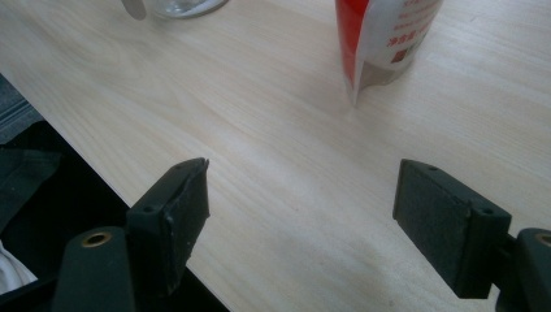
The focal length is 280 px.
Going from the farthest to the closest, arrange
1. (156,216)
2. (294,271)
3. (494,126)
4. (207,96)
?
(207,96) → (494,126) → (294,271) → (156,216)

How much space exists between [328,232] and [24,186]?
10.20 inches

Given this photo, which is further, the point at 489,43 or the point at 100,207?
the point at 100,207

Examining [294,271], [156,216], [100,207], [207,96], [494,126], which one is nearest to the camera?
[156,216]

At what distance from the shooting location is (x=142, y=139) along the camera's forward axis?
0.17 m

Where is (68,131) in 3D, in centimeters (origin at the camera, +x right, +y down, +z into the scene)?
(-13.6, -1.6, 18.5)

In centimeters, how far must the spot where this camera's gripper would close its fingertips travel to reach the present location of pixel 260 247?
4.4

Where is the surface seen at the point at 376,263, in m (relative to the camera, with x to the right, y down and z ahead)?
(0.044, 0.047, 0.123)

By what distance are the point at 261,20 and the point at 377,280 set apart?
0.21m

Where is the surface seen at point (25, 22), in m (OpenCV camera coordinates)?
(-0.238, -0.127, 0.268)

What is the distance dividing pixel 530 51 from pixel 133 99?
0.880ft

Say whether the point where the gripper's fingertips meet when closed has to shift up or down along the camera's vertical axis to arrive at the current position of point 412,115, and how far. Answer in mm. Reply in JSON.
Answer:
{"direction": "up", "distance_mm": 30}

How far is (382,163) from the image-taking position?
5.88 inches

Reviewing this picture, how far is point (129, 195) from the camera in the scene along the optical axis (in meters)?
0.15

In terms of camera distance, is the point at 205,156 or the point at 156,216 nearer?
the point at 156,216

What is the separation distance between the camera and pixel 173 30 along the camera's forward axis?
0.24 meters

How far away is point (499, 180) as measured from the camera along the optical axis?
13.8cm

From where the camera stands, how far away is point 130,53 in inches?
8.86

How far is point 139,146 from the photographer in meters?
0.17

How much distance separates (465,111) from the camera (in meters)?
0.16

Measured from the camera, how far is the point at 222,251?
13.2 cm

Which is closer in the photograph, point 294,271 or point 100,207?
point 294,271

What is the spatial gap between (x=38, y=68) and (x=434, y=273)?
305 millimetres

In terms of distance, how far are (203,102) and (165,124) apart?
1.10 inches

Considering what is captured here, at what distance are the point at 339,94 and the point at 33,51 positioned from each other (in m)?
0.26

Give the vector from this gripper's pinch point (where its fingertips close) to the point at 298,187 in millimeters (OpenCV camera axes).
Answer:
(3, 10, 34)

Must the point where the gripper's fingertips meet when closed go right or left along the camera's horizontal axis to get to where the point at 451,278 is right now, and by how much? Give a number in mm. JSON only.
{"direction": "right", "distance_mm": 36}
